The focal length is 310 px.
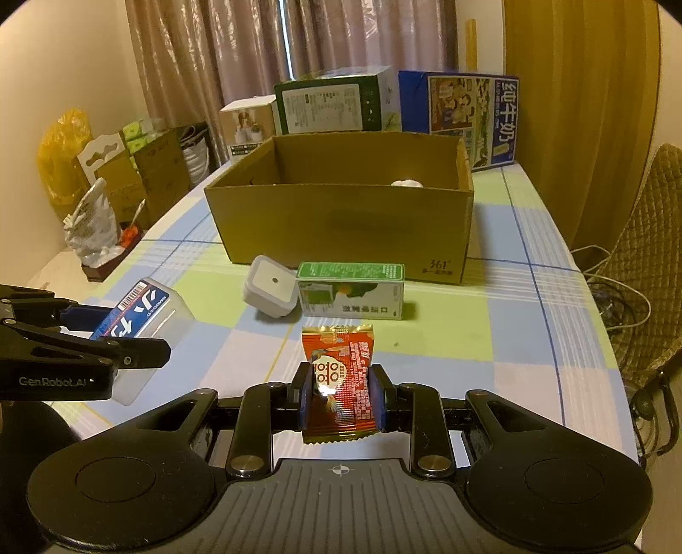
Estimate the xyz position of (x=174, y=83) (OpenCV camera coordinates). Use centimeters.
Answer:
(-101.3, -129.0, 144.4)

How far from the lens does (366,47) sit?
1173 mm

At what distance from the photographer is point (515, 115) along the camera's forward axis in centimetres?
57.2

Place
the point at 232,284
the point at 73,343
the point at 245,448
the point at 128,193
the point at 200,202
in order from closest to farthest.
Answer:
1. the point at 245,448
2. the point at 73,343
3. the point at 232,284
4. the point at 200,202
5. the point at 128,193

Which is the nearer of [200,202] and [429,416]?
[429,416]

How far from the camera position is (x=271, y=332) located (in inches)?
14.21

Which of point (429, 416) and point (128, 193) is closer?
point (429, 416)

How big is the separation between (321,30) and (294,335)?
1540mm

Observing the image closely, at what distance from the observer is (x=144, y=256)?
1.728ft

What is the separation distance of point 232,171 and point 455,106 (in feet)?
1.410

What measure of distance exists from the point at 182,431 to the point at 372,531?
4.9 cm

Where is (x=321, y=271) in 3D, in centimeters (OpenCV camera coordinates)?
(-2.0, -2.5, 34.5)

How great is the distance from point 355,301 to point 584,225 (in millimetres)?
873

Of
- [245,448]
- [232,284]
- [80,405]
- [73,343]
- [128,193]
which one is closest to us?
[245,448]

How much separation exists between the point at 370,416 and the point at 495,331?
25.1 cm

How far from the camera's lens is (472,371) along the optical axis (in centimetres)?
29.3

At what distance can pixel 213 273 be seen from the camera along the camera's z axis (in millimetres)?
460

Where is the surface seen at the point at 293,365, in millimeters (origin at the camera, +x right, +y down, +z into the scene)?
(-49, 74, 323)

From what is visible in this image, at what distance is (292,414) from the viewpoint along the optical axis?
0.306 feet

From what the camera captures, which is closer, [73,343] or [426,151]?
[73,343]

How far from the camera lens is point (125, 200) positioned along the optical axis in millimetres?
1116

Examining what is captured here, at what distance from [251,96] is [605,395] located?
186.9 cm

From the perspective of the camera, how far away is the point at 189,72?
1354 mm
